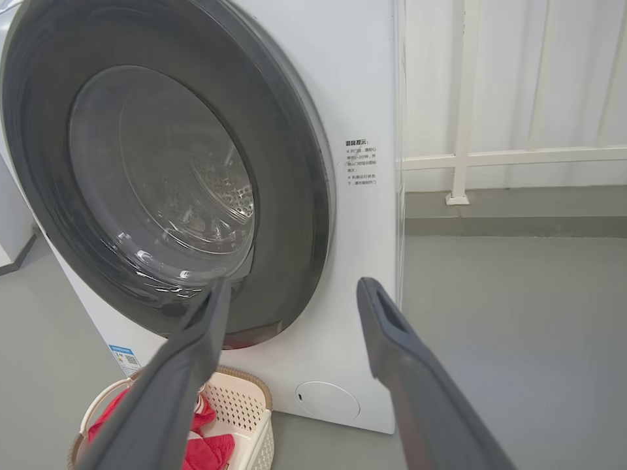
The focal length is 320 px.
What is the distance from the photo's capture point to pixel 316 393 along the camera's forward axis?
495 millimetres

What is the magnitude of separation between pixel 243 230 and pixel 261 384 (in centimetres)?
23.8

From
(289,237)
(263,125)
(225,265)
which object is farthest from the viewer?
(225,265)

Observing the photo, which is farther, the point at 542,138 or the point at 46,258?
the point at 46,258

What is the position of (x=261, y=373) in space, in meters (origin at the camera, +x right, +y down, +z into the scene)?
(-0.085, 0.224, 0.509)

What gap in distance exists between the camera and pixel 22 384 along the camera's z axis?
27.22 inches

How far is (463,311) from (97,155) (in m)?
0.78

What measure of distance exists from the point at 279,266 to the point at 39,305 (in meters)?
1.15

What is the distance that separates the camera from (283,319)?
1.257 feet

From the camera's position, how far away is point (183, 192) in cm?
43.5

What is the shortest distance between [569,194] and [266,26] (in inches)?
45.38

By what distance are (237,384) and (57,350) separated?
2.099 feet

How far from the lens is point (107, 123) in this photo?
0.39 metres

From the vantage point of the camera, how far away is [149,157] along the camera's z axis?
1.366 ft

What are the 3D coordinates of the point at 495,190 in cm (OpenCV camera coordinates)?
(62.3, -15.4, 116.2)

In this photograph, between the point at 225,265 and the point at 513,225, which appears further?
the point at 513,225

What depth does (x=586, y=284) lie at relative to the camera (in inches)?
31.14

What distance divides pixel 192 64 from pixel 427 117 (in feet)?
2.93

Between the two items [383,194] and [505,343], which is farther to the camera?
[505,343]

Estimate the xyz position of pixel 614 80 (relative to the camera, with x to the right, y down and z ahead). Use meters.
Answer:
(0.794, -0.408, 0.879)

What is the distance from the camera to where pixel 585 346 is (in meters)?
0.63

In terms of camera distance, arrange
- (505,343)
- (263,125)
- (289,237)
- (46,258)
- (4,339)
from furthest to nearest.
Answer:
1. (46,258)
2. (4,339)
3. (505,343)
4. (289,237)
5. (263,125)

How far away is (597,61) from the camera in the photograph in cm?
88.1
